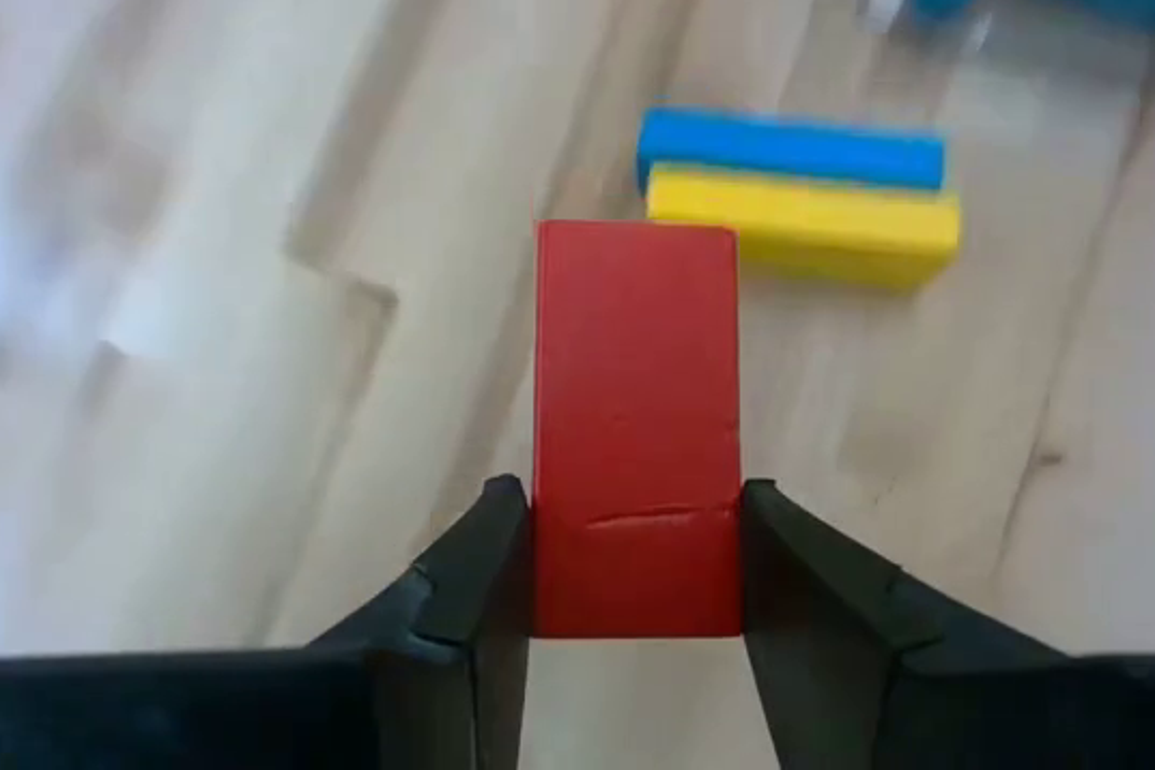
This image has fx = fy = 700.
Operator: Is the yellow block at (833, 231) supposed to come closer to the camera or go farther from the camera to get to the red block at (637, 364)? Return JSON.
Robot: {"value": "closer"}
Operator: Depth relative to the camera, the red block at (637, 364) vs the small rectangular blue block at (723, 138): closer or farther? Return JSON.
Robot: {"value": "closer"}
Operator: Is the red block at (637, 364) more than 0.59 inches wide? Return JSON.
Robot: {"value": true}
